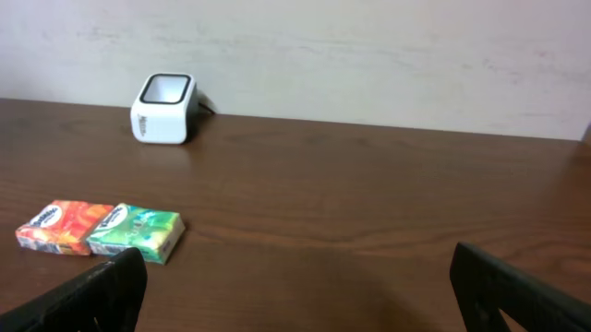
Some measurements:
To line up with the green packet, the gripper must shift left.
Along where the gripper points, the separation between its tips and the green packet is 6 inches.
